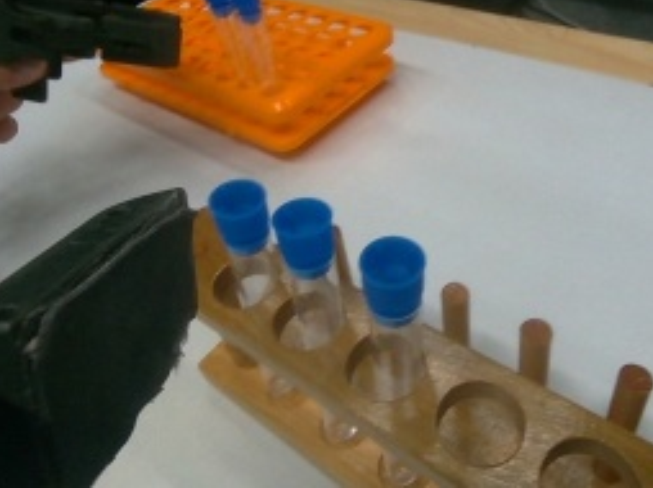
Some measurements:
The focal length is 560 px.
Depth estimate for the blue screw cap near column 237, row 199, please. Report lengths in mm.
162 mm
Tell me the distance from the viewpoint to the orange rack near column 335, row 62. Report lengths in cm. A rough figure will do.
38 cm
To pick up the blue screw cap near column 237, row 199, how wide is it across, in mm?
15 mm
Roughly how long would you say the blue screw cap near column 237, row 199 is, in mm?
21 mm
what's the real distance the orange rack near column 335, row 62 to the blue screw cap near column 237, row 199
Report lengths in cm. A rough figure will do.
23 cm
